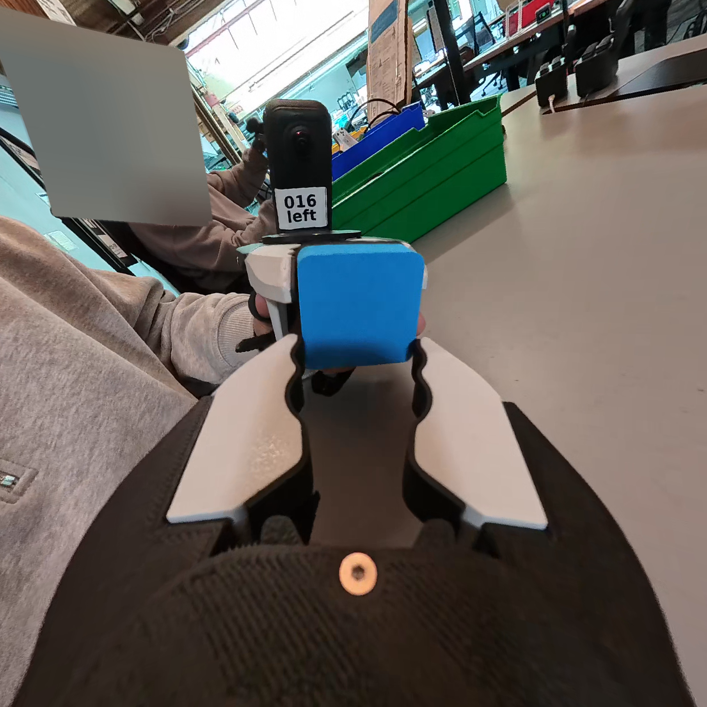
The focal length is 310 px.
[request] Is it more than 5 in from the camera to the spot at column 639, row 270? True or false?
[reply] true
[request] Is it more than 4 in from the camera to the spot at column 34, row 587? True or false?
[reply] true
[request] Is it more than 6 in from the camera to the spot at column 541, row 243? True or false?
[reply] true
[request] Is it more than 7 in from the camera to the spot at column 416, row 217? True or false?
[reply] true
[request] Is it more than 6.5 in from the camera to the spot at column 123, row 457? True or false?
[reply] true
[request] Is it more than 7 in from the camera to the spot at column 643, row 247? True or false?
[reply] true
